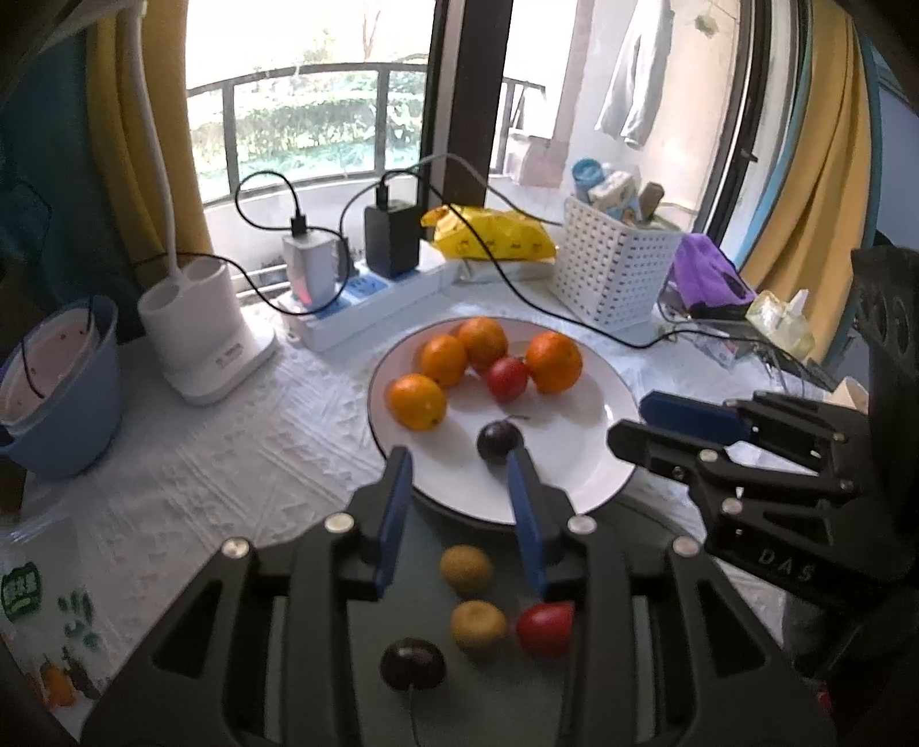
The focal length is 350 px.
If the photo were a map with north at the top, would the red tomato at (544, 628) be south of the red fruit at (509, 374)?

yes

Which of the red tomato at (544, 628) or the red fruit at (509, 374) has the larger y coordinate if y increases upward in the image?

the red fruit

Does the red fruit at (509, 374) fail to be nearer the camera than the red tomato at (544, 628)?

yes

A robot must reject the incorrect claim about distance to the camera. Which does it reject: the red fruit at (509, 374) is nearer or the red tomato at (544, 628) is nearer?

the red fruit is nearer

